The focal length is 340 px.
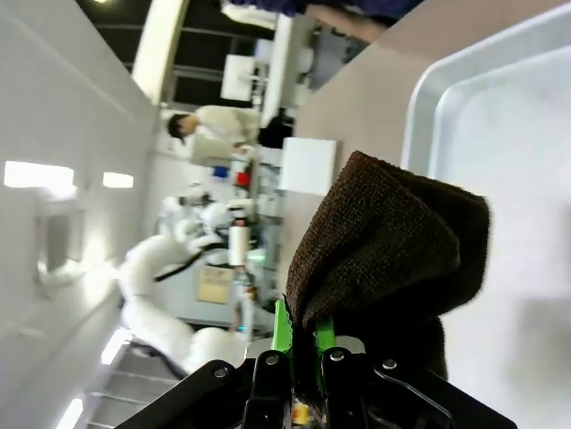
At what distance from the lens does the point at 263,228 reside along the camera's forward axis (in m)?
2.50

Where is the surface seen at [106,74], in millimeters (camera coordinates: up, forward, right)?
(1560, 3259, -1997)

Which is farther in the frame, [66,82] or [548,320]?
[66,82]

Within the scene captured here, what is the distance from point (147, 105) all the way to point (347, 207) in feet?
19.09

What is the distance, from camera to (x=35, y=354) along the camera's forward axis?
214.6 cm

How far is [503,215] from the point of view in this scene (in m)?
0.23

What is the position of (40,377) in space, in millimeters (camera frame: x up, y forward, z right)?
(-1386, 2180, -2103)

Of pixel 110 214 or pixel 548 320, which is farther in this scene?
pixel 110 214

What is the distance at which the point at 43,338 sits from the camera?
232.3cm

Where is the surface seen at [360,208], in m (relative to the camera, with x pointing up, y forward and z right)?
(0.002, 0.121, 0.027)

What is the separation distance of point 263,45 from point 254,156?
3.20 m

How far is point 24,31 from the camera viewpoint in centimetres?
159.4

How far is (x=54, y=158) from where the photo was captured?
2460mm

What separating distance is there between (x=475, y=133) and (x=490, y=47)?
79mm

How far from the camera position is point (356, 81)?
1.910 feet

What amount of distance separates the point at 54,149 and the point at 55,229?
27.95 inches

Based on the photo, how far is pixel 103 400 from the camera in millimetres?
3298

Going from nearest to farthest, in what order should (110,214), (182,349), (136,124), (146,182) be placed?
(182,349) < (110,214) < (136,124) < (146,182)

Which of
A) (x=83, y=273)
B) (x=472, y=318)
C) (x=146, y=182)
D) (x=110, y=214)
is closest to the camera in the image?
(x=472, y=318)

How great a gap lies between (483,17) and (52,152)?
10.054 ft

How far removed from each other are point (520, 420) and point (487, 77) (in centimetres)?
27.5

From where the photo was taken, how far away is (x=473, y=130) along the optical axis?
0.884 ft

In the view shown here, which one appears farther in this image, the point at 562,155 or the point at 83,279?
the point at 83,279
